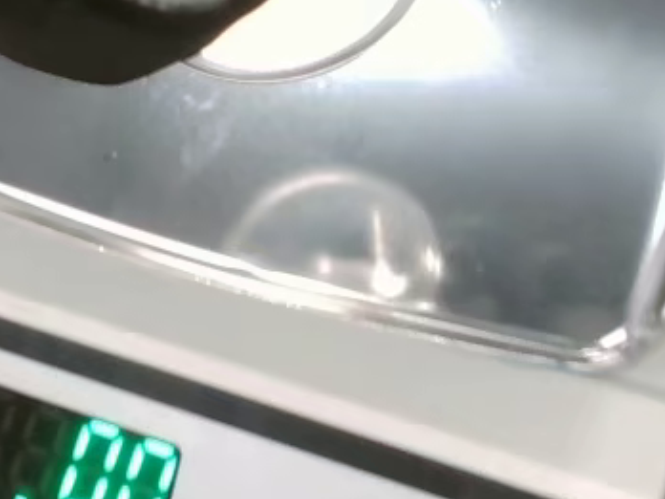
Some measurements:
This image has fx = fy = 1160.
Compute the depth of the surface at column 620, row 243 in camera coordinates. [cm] Maybe 19.9 cm.
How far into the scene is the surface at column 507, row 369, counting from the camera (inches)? Somewhere near 8.0 in.
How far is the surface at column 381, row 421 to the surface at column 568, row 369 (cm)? approx 3.4 cm
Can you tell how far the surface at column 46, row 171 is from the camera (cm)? It's about 21.6 cm away.
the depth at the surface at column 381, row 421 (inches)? 8.1 in.
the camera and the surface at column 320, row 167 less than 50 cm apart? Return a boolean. true
